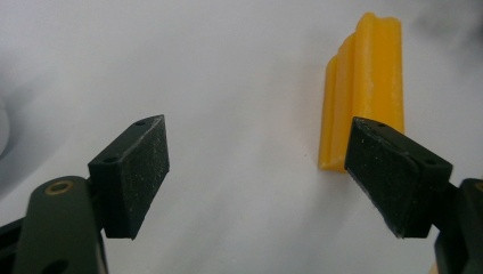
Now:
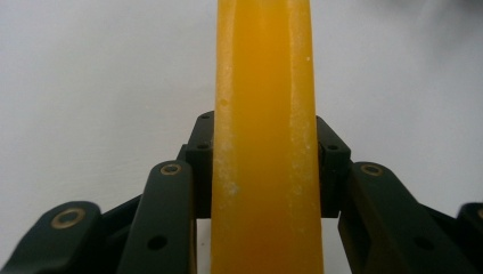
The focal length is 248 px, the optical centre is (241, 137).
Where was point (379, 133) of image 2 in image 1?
[420, 110]
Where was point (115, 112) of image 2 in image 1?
[255, 71]
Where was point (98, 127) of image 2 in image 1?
[245, 78]
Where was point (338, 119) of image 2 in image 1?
hidden
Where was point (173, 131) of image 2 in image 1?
[290, 88]
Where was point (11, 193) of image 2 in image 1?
[193, 107]
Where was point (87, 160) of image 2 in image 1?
[237, 96]
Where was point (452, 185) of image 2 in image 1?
[470, 150]
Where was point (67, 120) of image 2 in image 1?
[227, 71]
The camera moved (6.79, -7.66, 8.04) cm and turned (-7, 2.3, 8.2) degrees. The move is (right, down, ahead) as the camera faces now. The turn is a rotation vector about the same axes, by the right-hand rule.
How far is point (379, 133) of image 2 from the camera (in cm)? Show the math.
In image 1: (420, 110)
Lens distortion: small
With the camera's turn undone = (420, 110) rotated by (7, -2.3, -8.2) degrees = (402, 55)
Disparity in y = 55 - 133 = -78 px
Pixels from centre = 55 - 137 = -82 px
Depth = (focal length × move down - pixels from centre × move ahead) / disparity = (248 × (-7.66) - (-82) × 8.04) / (-78) = (-1899.68 - (-659.28)) / (-78) = -1240.4 / (-78) = 15.9 cm
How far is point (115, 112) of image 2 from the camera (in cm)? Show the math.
In image 1: (255, 71)
Lens distortion: small
With the camera's turn undone = (255, 71) rotated by (7, -2.3, -8.2) degrees = (233, 37)
Disparity in x = 233 - 115 = 118 px
Pixels from centre = 233 - 241 = -8 px
Depth = (focal length × move right - pixels from centre × move ahead) / disparity = (248 × 6.79 - (-8) × 8.04) / 118 = (1683.92 - (-64.32)) / 118 = 1748.24 / 118 = 14.8 cm
